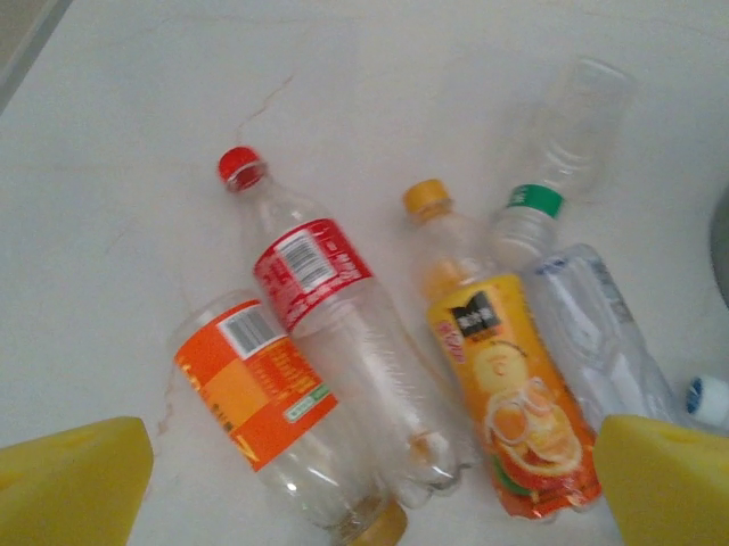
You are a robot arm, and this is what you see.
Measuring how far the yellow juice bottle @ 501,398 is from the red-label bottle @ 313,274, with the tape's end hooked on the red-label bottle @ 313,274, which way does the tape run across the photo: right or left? Right.
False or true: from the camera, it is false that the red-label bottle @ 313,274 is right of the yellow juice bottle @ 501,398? True.
